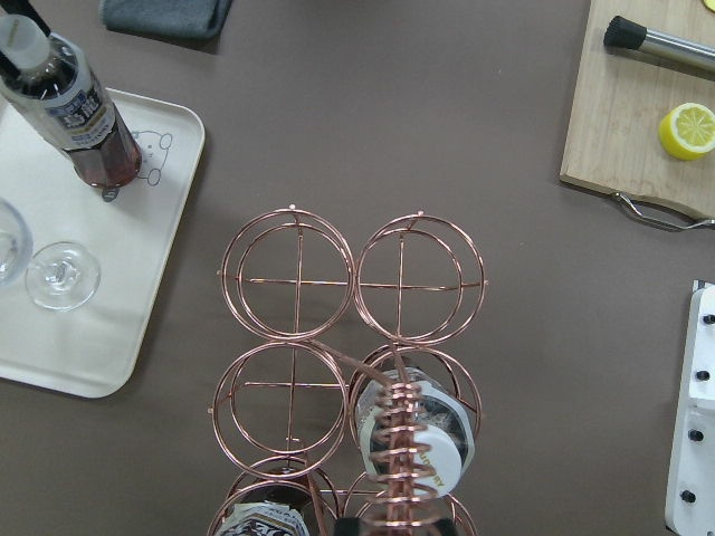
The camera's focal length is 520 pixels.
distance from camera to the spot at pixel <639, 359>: 53.7 cm
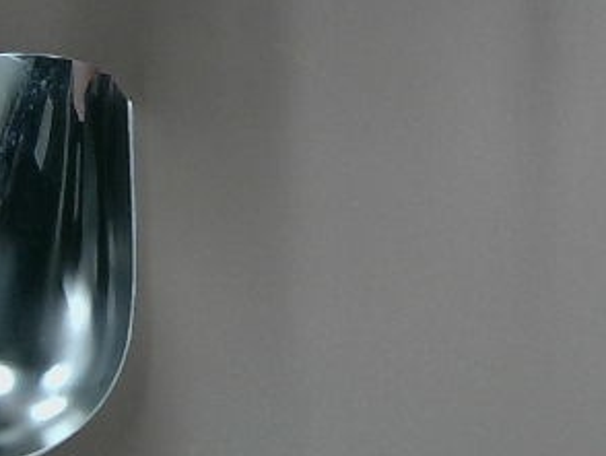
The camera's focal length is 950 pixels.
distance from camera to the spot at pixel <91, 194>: 35.3 cm
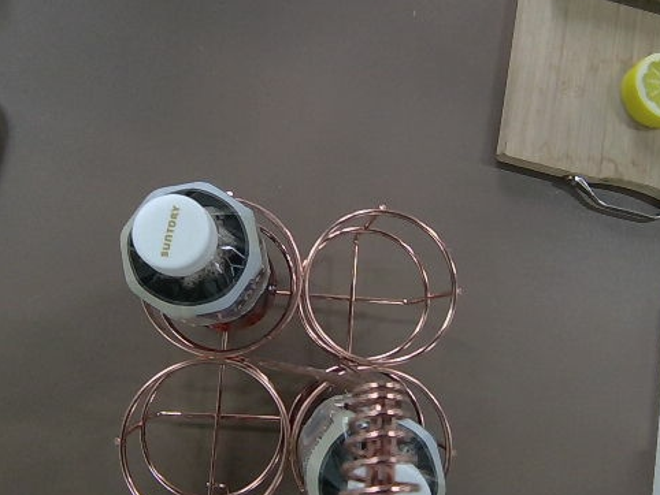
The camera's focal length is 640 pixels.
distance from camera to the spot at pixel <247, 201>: 48.2 cm
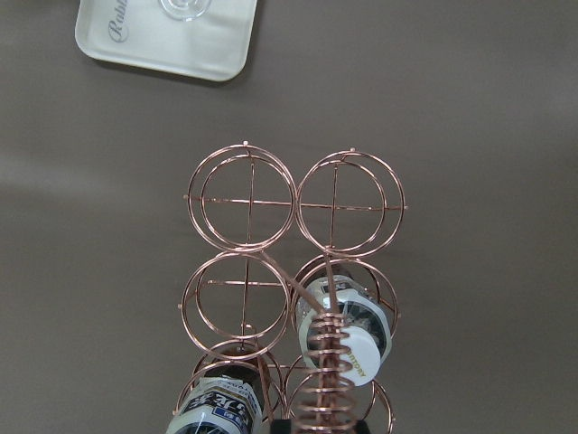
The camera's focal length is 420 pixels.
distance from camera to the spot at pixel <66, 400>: 53.6 cm
